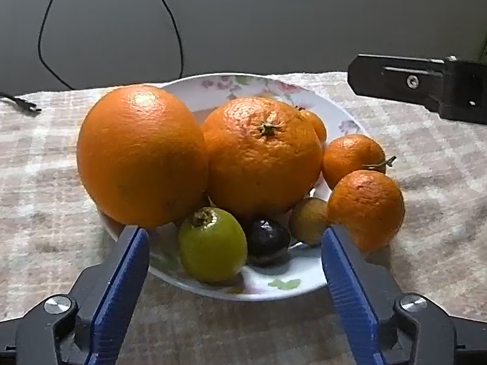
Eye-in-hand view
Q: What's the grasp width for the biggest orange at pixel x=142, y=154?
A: Around 6.1 cm across.
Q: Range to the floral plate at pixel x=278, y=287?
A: Roughly 16.1 cm.
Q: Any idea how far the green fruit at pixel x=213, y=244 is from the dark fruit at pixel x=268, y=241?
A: roughly 3.5 cm
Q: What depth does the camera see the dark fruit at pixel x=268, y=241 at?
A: About 17.9 cm from the camera.
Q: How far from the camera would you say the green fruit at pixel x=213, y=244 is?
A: Approximately 15.7 cm.
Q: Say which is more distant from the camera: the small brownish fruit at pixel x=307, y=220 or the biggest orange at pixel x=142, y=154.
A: The small brownish fruit, I'd say.
